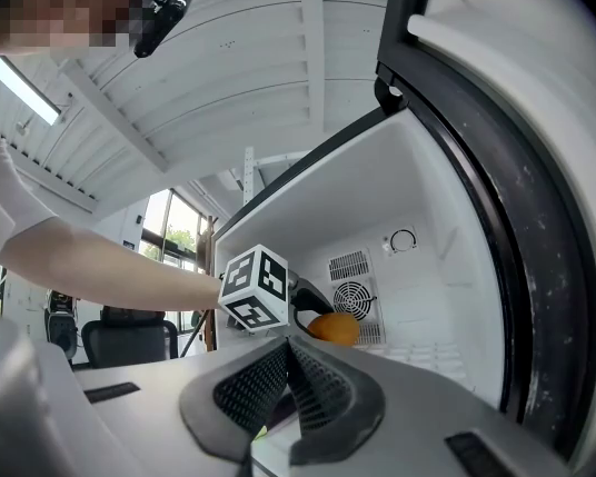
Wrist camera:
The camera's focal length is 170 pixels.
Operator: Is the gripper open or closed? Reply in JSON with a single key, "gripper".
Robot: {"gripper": "closed"}
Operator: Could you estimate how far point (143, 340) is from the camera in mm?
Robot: Maybe 554 millimeters.
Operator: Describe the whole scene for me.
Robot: A gripper points into an open white compartment with vents, a fan and a rounded orange object inside. An arm reaches in from the left beside a cube covered in black and white markers. Behind it is a bright room with a white ceiling, large windows and a dark office chair.
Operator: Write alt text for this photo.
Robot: A person's arm reaches toward a white compartment with a fan and a rounded orange object inside, seen from a gripper camera.
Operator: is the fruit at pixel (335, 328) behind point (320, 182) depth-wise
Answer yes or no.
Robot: yes
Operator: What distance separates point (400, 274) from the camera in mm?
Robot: Approximately 270 millimeters.
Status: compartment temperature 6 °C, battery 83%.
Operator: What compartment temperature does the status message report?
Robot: The reported compartment temperature is 6 °C.
